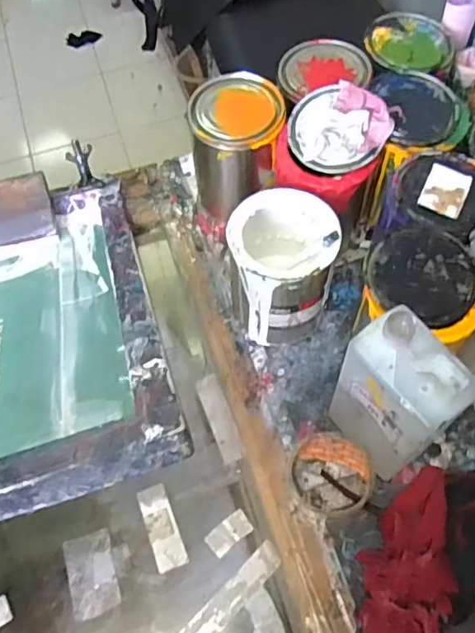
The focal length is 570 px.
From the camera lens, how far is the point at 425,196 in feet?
1.854

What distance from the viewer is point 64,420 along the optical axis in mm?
441

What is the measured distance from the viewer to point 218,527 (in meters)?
0.578

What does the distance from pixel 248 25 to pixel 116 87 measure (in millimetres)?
999

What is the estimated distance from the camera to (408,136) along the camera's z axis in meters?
0.609

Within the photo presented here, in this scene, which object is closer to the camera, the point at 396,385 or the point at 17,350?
the point at 396,385

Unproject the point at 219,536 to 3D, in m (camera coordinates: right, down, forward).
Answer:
(-0.018, 0.221, 0.574)

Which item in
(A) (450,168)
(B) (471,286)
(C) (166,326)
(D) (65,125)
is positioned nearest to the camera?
(B) (471,286)

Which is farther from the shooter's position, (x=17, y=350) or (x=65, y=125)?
(x=65, y=125)

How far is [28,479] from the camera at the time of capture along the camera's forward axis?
1.201 feet

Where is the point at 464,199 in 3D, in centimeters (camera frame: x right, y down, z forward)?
(22.4, -11.6, 55.9)

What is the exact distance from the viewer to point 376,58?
657 mm

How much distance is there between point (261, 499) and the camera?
58.5 cm

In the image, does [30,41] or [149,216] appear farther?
[30,41]

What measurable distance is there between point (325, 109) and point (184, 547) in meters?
0.475

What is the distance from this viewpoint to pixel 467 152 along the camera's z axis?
0.595m

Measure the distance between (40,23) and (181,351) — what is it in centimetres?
189.6

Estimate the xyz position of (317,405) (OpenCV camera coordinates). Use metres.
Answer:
(0.088, 0.098, 0.624)

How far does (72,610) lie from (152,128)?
4.931ft

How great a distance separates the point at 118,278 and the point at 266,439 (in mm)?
233

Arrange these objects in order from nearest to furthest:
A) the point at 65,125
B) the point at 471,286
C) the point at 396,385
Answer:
the point at 396,385
the point at 471,286
the point at 65,125

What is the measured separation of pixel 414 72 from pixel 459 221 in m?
0.206

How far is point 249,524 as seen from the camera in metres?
0.578
